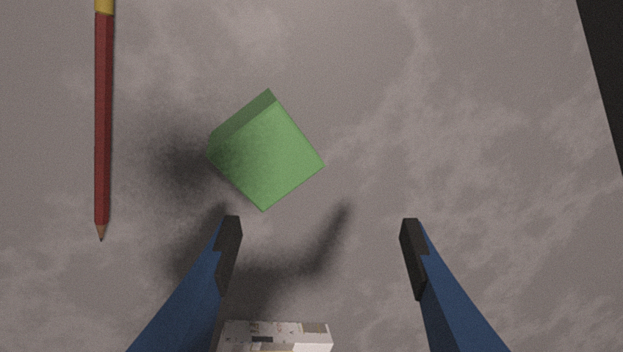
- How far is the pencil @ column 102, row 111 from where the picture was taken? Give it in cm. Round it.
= 15
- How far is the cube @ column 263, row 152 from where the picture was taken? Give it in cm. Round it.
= 14
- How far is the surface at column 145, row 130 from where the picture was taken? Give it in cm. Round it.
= 16
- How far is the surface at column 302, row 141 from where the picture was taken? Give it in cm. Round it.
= 14
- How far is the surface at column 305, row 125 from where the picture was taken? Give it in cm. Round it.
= 18
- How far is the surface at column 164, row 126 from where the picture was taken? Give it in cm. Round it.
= 16
